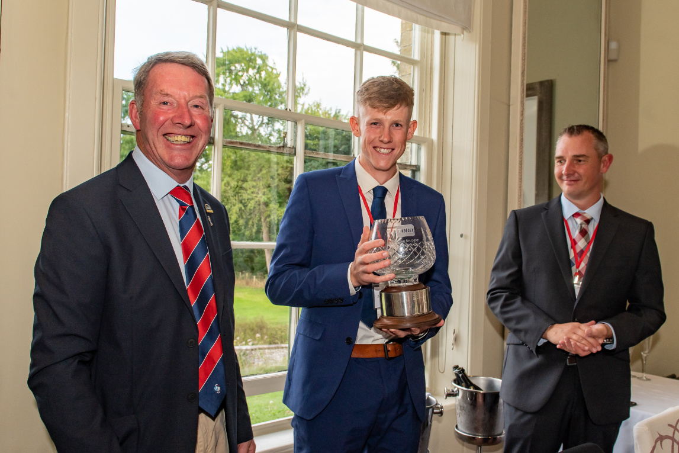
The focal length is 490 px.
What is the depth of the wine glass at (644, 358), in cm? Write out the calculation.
Endpoints: (646, 338), (644, 380)
Physical span ≈ 24.6 cm
Span in the image = √((646 − 644)² + (380 − 338)²) = 42 px
Distance from the camera = focal length × physical span / span in the image = 490 × 24.6 / 42 = 287.0 cm
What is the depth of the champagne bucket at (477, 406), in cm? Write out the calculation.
Endpoints: (474, 376), (474, 435)
Physical span ≈ 26.8 cm
Span in the image = 435 − 376 = 59 px
Distance from the camera = focal length × physical span / span in the image = 490 × 26.8 / 59 = 222.6 cm
